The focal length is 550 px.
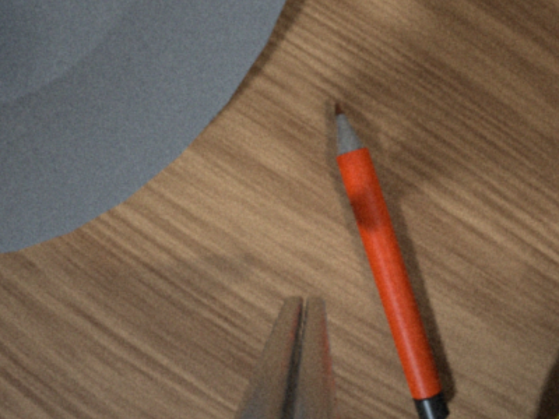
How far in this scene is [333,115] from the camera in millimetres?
167

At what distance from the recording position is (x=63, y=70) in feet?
0.547

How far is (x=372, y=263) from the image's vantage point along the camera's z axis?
0.159 metres

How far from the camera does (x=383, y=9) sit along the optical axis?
166 millimetres

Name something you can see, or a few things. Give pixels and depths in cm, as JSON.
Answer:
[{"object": "pen", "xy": [390, 273], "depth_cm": 15.6}, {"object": "plate", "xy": [53, 34], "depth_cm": 16.7}]

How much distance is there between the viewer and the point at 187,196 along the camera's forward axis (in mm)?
169

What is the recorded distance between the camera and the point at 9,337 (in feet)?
0.567

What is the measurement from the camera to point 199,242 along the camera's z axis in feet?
0.555

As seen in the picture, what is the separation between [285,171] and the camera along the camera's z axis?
0.168 meters
